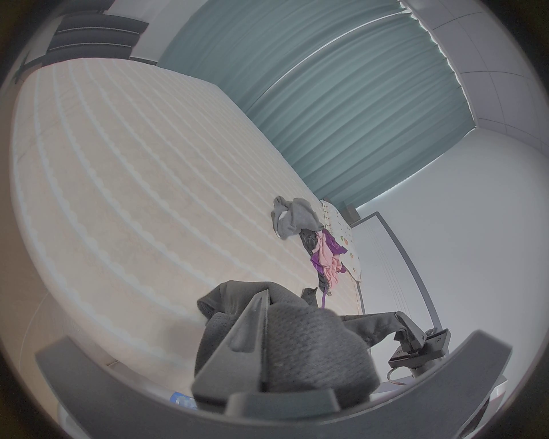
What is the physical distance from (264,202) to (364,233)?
1201mm

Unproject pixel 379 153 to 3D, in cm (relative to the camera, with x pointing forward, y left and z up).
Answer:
(133.8, -116.0, 73.1)

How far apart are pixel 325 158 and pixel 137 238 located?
5.566 feet

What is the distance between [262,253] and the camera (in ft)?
1.381

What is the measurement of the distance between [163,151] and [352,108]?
5.458 ft

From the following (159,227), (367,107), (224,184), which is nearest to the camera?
(159,227)

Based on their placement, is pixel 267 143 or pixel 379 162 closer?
pixel 267 143

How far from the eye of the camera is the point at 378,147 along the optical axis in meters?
1.311

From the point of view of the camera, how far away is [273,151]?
112.4 cm

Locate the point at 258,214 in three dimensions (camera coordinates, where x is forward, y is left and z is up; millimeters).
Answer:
(503, 53, 16)

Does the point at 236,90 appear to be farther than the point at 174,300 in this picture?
Yes

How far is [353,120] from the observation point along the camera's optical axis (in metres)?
1.224

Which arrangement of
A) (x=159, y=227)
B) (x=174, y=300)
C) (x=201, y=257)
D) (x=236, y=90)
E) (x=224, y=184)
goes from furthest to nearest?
(x=236, y=90) → (x=224, y=184) → (x=201, y=257) → (x=159, y=227) → (x=174, y=300)

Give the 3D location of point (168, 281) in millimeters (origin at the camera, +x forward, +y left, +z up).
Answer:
(203, 175, -102)

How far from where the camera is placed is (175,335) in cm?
16.3

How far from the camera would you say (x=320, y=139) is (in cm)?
141.1

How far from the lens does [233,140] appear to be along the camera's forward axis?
0.649 metres

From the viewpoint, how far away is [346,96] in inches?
43.60

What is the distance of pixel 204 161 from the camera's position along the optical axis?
1.376ft

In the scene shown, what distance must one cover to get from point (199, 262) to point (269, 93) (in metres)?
1.697

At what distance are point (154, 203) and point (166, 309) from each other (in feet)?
0.645

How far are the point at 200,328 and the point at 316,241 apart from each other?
0.583 m

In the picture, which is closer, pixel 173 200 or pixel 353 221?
pixel 173 200
